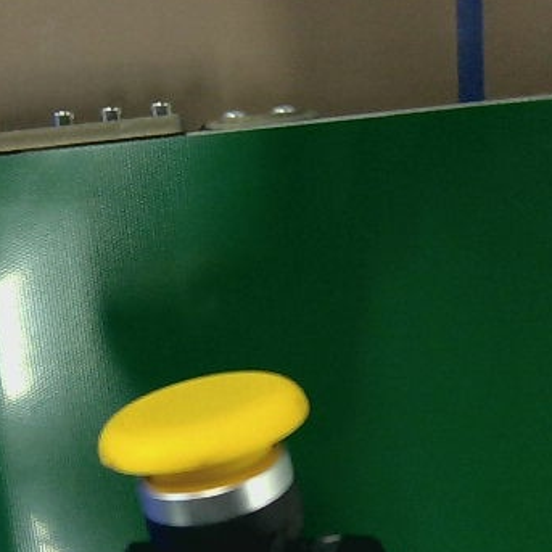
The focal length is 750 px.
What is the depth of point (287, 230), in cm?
22.1
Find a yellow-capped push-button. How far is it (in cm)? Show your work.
Pixel: (206, 432)
Edge pixels: (98, 449), (306, 415)
Size in the image = √((306 − 98)² + (449 − 415)²) = 211 px
True size ≈ 4.3 cm
Depth = focal length × true size ÷ size in the image = 750 × 4.3 ÷ 211 = 15.3 cm
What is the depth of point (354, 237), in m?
0.223
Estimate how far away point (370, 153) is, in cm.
21.9
